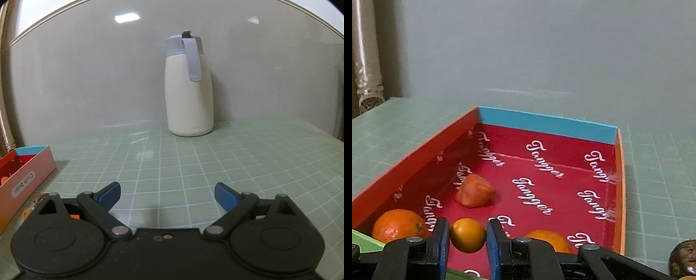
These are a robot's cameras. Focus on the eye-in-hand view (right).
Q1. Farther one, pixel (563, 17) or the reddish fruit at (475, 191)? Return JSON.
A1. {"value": "pixel (563, 17)"}

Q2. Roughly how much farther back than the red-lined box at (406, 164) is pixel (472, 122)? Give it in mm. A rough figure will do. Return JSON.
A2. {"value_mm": 113}

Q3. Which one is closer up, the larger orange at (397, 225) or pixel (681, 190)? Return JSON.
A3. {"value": "larger orange at (397, 225)"}

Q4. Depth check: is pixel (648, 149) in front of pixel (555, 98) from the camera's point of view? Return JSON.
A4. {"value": true}

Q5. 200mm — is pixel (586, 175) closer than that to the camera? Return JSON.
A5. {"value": false}

